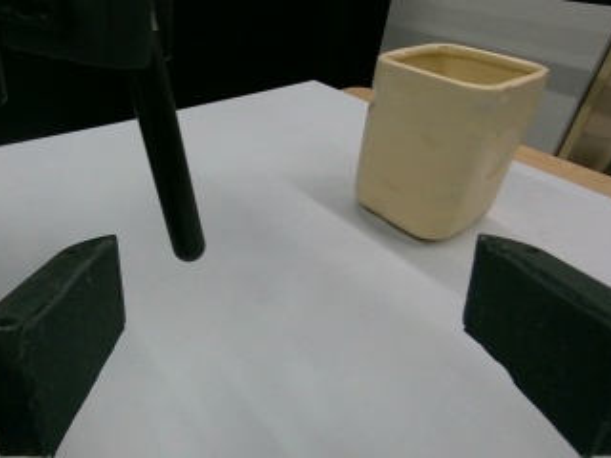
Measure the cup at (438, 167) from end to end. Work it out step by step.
Real span ≈ 13.6 cm
Endpoints: (423, 238), (466, 48)
Span in pixels = √((466 - 423)² + (238 - 48)²) = 195 px
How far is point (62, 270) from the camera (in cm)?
7.7
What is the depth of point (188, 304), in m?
0.24
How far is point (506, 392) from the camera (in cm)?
19.5
